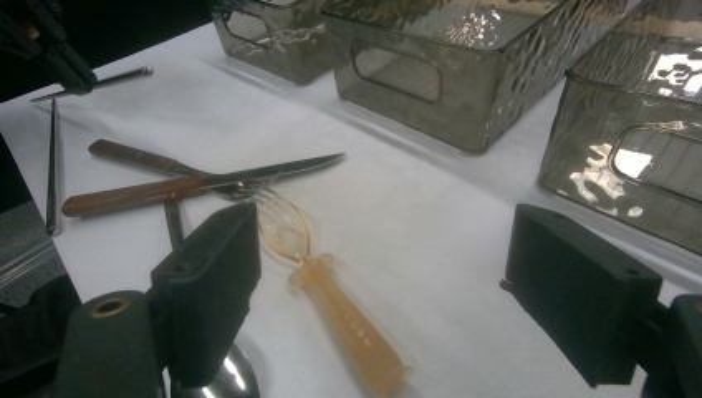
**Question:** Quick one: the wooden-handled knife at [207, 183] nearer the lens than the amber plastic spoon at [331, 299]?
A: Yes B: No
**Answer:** B

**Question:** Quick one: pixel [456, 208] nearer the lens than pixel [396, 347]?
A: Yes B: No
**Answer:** B

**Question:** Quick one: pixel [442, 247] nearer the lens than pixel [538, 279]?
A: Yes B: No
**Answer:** B

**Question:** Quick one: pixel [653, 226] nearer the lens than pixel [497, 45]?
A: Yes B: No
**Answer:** A

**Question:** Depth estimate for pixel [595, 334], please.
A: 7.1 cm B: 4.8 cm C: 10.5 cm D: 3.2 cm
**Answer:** A

